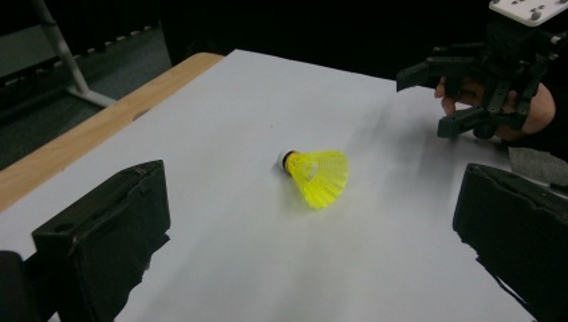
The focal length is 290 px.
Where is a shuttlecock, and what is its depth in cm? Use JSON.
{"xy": [318, 169], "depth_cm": 32.2}
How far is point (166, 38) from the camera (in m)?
1.581
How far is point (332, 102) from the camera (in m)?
0.468
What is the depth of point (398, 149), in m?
0.384
